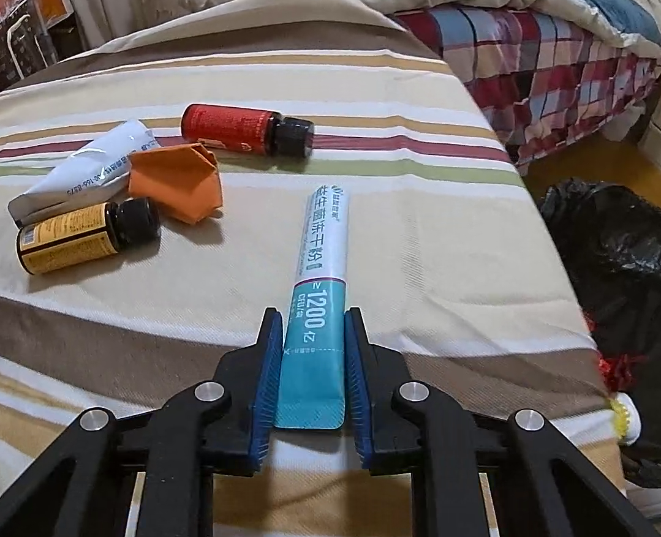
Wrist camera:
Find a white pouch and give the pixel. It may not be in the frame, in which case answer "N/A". x=86, y=179
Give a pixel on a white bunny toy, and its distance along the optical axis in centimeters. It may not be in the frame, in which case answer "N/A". N/A
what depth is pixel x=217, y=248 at 15.4 centimeters
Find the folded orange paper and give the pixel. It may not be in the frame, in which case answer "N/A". x=181, y=191
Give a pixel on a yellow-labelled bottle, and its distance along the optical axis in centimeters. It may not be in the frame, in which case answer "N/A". x=80, y=240, 13.5 centimeters
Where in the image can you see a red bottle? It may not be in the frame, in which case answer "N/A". x=245, y=130
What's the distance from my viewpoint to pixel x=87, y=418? 6.4 centimeters
